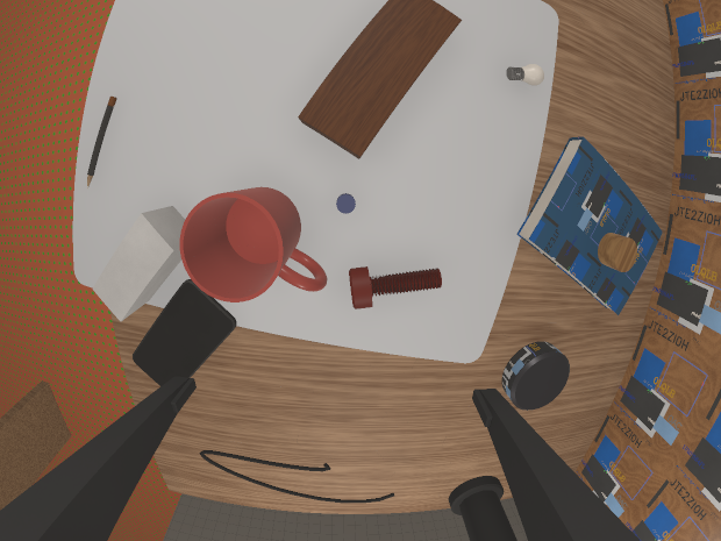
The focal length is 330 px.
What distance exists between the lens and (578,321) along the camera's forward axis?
1.174 feet

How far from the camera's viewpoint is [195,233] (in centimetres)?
23.0

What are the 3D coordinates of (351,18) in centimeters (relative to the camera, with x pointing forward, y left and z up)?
(25.3, 0.9, 23.9)

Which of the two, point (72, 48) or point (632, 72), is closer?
point (632, 72)

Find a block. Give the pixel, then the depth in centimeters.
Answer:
[378,70], 24.1 centimeters

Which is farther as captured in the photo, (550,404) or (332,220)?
(550,404)

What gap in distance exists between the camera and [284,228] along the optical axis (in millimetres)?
228

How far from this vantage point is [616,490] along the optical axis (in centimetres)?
33.9

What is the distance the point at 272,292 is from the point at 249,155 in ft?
0.45

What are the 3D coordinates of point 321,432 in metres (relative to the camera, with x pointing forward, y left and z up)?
(0.380, 0.049, -0.201)

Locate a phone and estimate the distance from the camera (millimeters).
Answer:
(184, 335), 326 millimeters

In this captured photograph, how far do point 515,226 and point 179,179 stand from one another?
0.34 m

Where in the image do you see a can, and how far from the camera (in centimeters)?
(535, 376), 33.4 centimeters

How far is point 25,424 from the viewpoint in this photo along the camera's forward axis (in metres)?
1.03

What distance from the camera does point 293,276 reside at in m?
0.23

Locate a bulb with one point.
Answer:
(527, 73)

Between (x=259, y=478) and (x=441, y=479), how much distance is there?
0.27 m

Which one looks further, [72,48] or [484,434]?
[72,48]

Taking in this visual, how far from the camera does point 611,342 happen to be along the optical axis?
0.37 m

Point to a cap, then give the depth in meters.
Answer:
(345,203), 0.285 meters

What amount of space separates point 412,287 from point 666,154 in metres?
0.41

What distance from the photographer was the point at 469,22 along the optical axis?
25.7 centimetres

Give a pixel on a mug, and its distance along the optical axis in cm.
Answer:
[245,244], 30.6 cm
